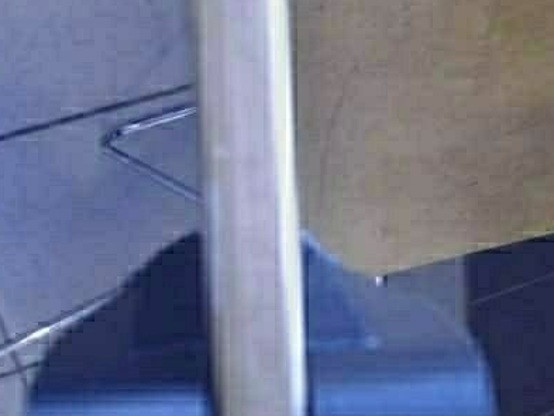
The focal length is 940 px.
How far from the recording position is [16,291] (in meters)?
0.98

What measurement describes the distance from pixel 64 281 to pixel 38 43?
26.2 cm

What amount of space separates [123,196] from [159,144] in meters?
0.07

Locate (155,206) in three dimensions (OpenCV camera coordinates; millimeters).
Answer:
(-126, -1, 980)

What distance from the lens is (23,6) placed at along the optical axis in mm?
835

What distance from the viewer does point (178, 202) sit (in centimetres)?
98.4

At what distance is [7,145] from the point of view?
0.90m

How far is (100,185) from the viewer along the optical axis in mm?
947

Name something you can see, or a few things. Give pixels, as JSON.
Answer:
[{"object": "seat", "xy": [489, 44]}]

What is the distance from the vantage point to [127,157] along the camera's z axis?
940 millimetres

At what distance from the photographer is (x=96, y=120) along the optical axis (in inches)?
35.80

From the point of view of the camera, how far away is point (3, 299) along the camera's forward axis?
97.7 cm

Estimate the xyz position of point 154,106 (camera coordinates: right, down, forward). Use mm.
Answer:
(-120, -99, 923)
